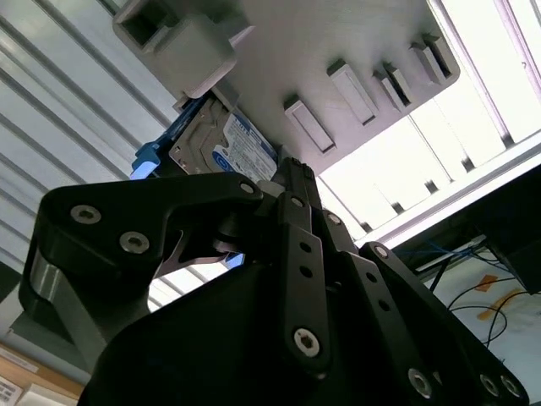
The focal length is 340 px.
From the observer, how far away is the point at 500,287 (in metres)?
1.288

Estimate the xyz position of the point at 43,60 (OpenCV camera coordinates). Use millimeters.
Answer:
(-199, -123, 290)

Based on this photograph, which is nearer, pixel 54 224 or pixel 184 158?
pixel 54 224

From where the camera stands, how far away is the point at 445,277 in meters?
1.283

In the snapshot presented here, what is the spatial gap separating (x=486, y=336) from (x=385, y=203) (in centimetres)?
147.6

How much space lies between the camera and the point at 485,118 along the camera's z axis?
1.004ft

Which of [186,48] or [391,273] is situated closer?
[391,273]

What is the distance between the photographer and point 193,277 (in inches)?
16.51

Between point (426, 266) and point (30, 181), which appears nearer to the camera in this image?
point (30, 181)

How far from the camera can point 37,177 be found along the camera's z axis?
351 millimetres

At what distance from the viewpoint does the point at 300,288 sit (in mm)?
78

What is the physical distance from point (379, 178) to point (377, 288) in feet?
0.885

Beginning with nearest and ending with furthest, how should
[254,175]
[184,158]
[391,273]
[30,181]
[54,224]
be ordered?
[54,224] → [391,273] → [184,158] → [254,175] → [30,181]

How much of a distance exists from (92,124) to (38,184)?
0.337 ft

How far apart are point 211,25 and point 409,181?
0.262 meters

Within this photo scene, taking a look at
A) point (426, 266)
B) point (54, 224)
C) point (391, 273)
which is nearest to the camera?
point (54, 224)

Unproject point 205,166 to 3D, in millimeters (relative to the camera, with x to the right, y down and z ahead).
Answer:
(-36, -19, 186)

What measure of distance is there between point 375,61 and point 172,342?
27.9cm

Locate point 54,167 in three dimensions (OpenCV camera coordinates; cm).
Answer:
(-22.4, -3.4, 34.5)

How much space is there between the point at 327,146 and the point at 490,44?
15.6 cm

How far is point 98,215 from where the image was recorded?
79 millimetres

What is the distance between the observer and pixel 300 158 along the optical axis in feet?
1.060

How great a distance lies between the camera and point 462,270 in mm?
1264
